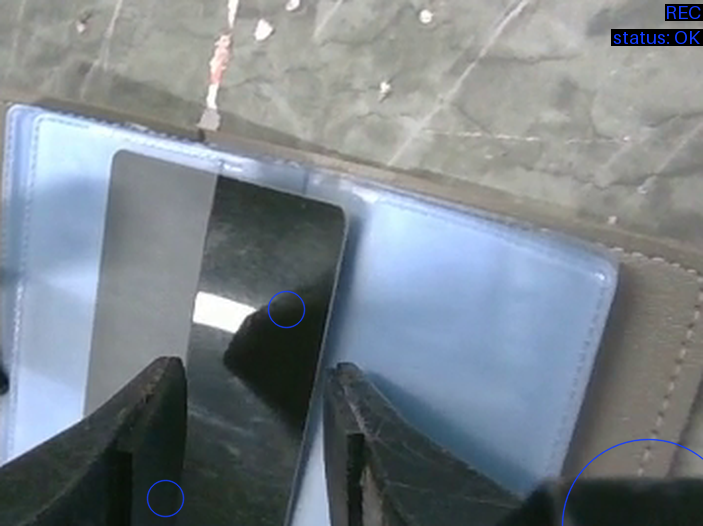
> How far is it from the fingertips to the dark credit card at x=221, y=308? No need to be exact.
2cm
